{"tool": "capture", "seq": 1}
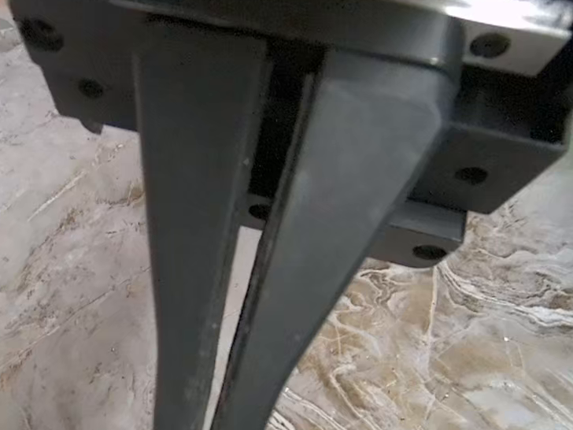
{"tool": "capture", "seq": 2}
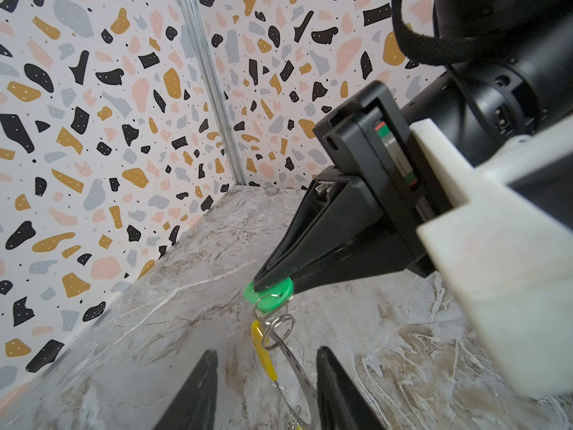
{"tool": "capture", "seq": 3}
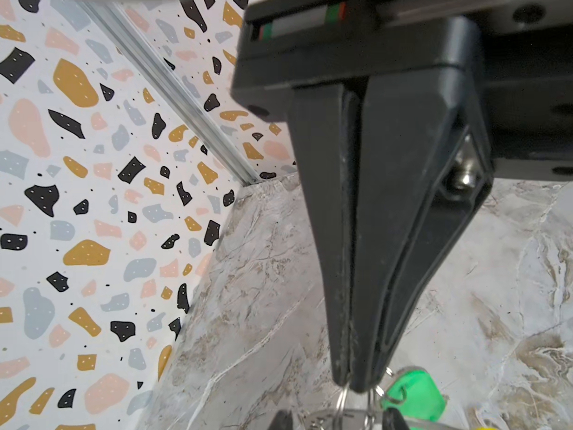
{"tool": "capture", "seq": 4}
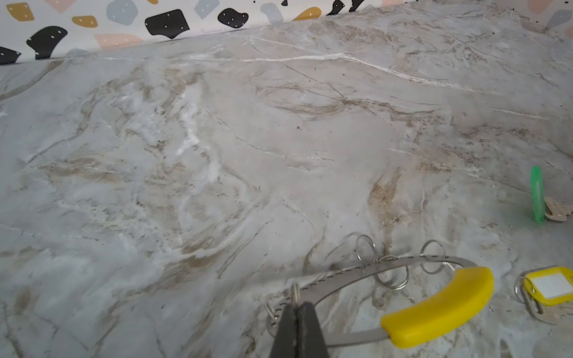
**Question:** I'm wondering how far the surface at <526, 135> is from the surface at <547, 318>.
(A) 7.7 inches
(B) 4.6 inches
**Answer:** A

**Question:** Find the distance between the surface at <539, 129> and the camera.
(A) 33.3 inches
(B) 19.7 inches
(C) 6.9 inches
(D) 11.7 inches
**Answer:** D

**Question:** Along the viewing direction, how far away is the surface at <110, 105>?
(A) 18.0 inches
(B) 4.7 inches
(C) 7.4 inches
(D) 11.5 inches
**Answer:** D

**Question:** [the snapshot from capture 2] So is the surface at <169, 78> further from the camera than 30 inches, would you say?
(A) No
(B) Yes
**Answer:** A

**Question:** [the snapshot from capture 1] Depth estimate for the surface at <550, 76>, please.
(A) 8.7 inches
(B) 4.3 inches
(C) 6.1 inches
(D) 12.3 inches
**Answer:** B

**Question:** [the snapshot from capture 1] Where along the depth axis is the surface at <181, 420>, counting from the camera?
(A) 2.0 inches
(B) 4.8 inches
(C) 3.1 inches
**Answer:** C

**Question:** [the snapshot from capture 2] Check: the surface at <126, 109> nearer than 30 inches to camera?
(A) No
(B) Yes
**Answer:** B

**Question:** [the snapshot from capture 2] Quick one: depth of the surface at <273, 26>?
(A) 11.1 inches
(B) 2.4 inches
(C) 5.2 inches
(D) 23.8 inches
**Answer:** D

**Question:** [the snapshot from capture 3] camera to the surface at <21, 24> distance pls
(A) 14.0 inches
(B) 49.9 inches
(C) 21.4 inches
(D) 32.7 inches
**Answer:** C

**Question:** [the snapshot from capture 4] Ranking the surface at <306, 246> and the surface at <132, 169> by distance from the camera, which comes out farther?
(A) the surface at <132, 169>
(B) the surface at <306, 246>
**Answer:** A

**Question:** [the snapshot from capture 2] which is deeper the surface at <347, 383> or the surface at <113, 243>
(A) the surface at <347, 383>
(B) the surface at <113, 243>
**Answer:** B

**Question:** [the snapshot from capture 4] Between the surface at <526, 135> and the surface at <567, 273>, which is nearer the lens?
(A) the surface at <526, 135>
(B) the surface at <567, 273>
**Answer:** B

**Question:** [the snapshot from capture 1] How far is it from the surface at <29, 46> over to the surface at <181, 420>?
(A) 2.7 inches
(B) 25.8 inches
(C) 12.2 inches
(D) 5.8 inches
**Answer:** A

